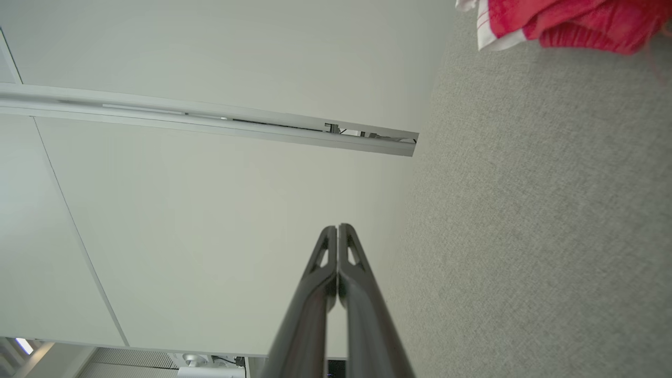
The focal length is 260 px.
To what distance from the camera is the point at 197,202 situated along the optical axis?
71.9 centimetres

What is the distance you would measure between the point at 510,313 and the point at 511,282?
0.02 metres

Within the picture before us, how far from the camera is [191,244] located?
0.78 metres

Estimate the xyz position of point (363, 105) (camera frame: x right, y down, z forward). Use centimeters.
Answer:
(6.9, -25.6, 64.3)

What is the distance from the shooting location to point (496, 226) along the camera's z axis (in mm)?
183

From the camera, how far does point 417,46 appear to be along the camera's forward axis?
58.1 centimetres

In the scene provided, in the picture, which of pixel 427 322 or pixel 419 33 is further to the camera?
pixel 419 33

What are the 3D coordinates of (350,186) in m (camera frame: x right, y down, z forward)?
(0.041, -0.065, 0.738)

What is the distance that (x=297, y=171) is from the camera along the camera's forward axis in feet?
2.34

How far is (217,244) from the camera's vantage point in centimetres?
78.4

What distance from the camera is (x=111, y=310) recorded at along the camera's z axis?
85.7 centimetres

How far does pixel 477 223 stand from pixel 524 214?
4.4 centimetres

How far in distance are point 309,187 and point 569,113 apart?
62.8cm

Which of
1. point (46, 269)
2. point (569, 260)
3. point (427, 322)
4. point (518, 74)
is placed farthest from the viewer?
point (46, 269)

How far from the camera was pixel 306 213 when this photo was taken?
76.6 cm

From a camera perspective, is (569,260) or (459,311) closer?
(569,260)

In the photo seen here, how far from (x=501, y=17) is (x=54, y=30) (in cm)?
85.5

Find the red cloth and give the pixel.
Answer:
(566, 21)
